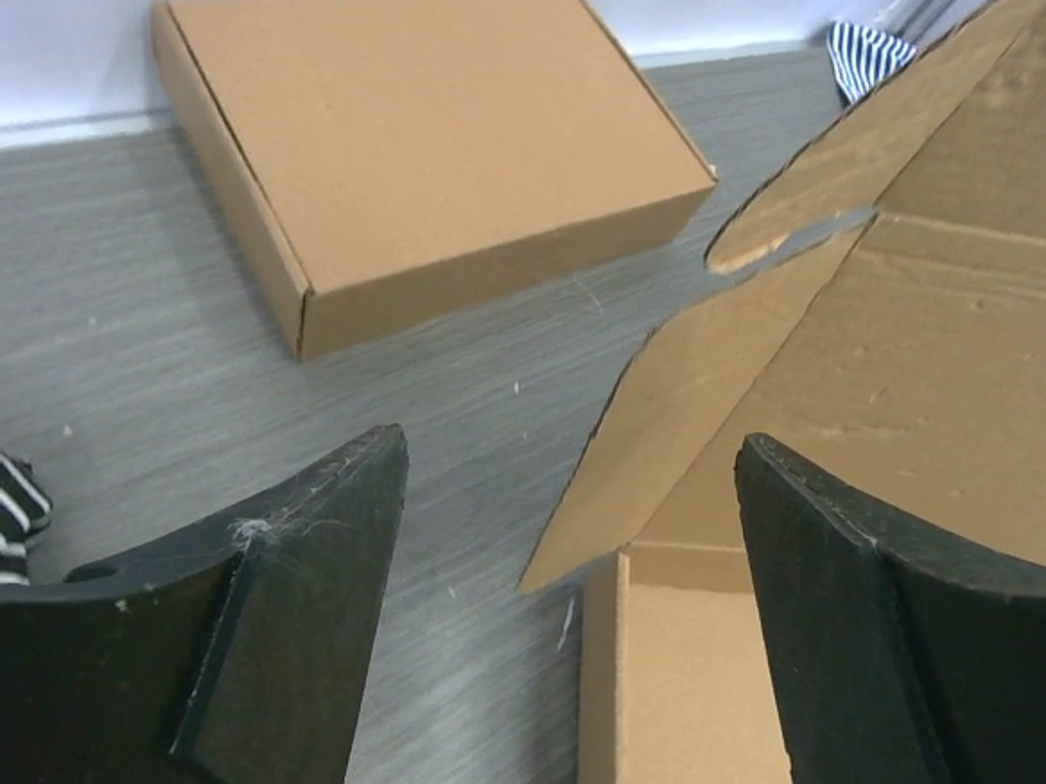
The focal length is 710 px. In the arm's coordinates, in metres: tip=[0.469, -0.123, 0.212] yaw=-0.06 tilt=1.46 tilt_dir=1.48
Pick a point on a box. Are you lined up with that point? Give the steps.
Box: at (420, 155)
Where the gripper would land, going straight down: (408, 623)
Gap right in the image: about -0.035 m
Gap up in the image: about 0.209 m
Image right, in the arm's axes = (cos(yaw), sin(yaw)) = (cos(-0.06), sin(-0.06)) = (0.998, -0.060)
Image up, in the arm's axes = (-sin(yaw), cos(yaw)) = (0.060, 0.998)
Move = gap right * image right + gap up * image up = -0.035 * (0.998, -0.060) + 0.209 * (0.060, 0.998) = (-0.022, 0.211) m
New position = tip + move = (0.469, -0.123) + (-0.022, 0.211) = (0.447, 0.088) m
Distance to move = sqrt((-0.022)^2 + 0.211^2) = 0.212 m
Lined up (within 0.02 m)? 0.212 >= 0.02, so no
